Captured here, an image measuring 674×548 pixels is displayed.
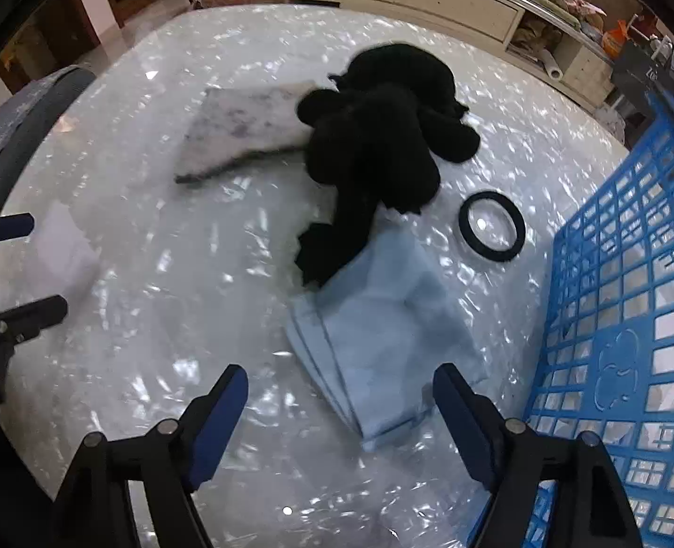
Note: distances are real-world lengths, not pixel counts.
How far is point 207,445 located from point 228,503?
0.058 meters

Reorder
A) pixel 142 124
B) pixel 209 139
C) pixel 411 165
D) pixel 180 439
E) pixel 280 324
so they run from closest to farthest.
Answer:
pixel 180 439 → pixel 411 165 → pixel 280 324 → pixel 209 139 → pixel 142 124

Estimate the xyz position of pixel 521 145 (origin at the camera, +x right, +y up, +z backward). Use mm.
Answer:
(133, 96, -164)

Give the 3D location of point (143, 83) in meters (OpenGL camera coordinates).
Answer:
(-0.182, 0.184, -0.181)

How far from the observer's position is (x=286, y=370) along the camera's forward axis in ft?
0.367

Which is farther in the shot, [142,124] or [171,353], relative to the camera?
[142,124]

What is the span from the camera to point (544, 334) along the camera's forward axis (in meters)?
0.121

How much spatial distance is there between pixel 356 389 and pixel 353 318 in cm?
2.9

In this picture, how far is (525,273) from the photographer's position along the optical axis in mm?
129

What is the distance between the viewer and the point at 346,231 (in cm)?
11.3

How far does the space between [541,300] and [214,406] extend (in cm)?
15.7

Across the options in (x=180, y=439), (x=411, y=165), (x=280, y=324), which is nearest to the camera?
(x=180, y=439)

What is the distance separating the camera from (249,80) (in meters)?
0.173

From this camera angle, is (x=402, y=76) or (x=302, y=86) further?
(x=302, y=86)

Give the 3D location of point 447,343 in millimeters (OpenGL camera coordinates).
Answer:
(47, -29, -113)

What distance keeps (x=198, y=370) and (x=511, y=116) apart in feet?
0.886

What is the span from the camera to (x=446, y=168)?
5.88 inches

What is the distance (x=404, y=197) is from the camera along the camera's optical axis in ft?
0.330

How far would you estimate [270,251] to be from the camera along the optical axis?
12.8 cm

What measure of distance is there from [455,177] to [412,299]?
0.081 meters

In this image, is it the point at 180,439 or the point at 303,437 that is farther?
the point at 303,437

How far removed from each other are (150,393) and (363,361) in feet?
0.326

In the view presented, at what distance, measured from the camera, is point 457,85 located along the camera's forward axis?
0.599 ft
